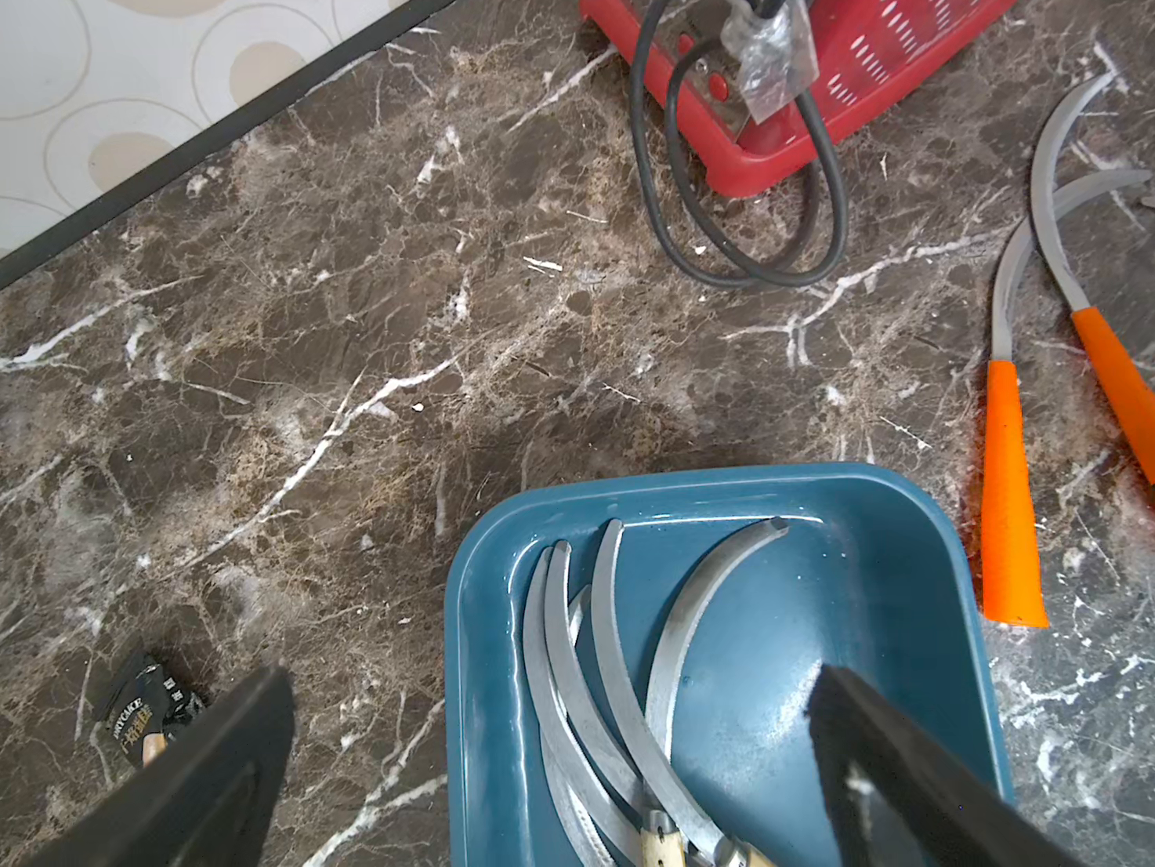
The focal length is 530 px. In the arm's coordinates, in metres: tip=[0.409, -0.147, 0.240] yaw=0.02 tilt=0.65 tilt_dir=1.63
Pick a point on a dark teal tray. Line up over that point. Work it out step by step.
Dark teal tray: pixel (854, 594)
Spot straight below the gripper: (564, 559)
Gap right in the image ≈ 0.169 m
Gap up in the image ≈ -0.018 m
Image right, in the arm's axes = (cos(yaw), sin(yaw)) = (cos(0.02), sin(0.02)) = (1.000, 0.020)
Image up, in the arm's axes = (-sin(yaw), cos(yaw)) = (-0.020, 1.000)
Move = gap right × image right + gap up × image up = 0.169 × (1.000, 0.020) + (-0.018) × (-0.020, 1.000) = (0.169, -0.015) m
Target = tip + move = (0.409, -0.147) + (0.169, -0.015) = (0.578, -0.162) m
Length of the move = √(0.169² + (-0.015)²) = 0.170 m
Lined up before the move (within 0.02 m)? 0.170 ≥ 0.02, so no
